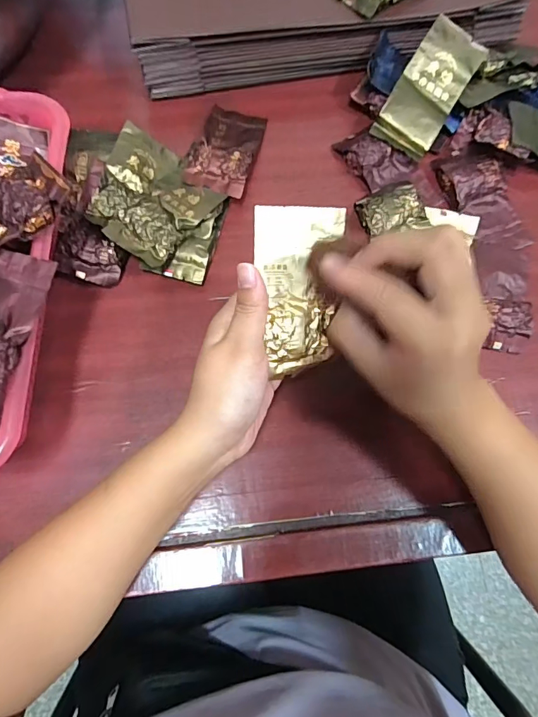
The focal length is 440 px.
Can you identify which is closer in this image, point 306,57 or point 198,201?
point 198,201

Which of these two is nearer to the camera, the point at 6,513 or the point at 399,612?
the point at 6,513

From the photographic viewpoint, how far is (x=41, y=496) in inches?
13.12

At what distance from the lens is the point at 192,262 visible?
387 millimetres

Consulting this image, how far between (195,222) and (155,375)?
0.138 metres

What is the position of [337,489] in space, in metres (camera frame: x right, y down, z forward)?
(0.055, 0.106, 0.352)

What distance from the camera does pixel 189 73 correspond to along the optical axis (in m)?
0.439

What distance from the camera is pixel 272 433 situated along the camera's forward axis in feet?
1.178

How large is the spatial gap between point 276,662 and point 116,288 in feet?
1.201

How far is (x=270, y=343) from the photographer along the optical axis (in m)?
0.287

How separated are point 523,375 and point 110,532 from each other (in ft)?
1.169

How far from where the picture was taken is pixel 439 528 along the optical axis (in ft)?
1.088

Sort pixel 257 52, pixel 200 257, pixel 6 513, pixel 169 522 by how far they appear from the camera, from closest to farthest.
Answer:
pixel 169 522 → pixel 6 513 → pixel 200 257 → pixel 257 52

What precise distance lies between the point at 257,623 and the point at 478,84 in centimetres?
57.1

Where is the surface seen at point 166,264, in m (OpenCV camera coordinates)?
(-0.091, -0.082, 0.385)

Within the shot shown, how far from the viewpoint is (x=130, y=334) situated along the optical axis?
1.248 feet

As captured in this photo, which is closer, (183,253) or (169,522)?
(169,522)

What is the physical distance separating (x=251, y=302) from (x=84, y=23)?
452 millimetres

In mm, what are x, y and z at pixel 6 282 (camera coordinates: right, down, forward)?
(-179, -51, 295)

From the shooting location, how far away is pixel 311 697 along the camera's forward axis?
0.310 metres

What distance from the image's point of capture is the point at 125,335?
1.247ft

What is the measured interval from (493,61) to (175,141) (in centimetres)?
32.0

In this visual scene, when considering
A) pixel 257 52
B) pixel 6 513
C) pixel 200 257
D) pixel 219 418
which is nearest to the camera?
pixel 219 418
